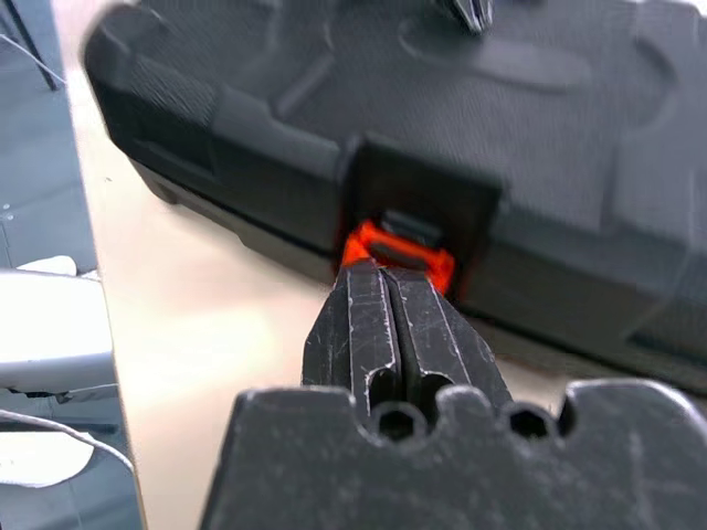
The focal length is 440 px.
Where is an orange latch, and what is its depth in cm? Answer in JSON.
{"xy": [396, 251], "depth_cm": 11.1}
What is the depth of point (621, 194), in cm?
9.3
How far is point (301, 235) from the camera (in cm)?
12.2
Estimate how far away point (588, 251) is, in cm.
8.9
